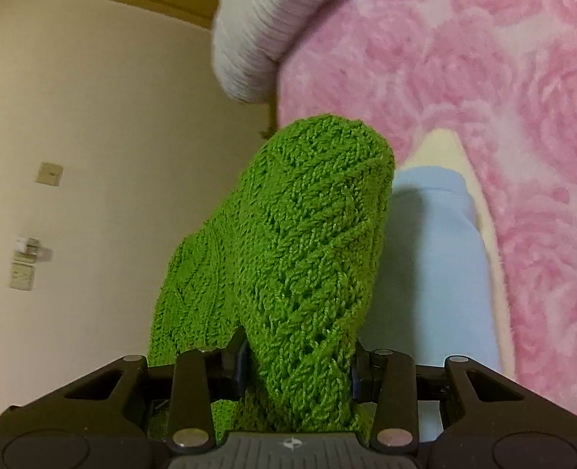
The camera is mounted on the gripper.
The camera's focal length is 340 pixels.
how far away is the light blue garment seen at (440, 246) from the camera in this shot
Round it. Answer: 7 inches
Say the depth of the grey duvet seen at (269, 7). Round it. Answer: 18 inches
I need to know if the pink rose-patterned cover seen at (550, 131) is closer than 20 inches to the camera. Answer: Yes
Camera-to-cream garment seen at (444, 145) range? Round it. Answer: 10 inches
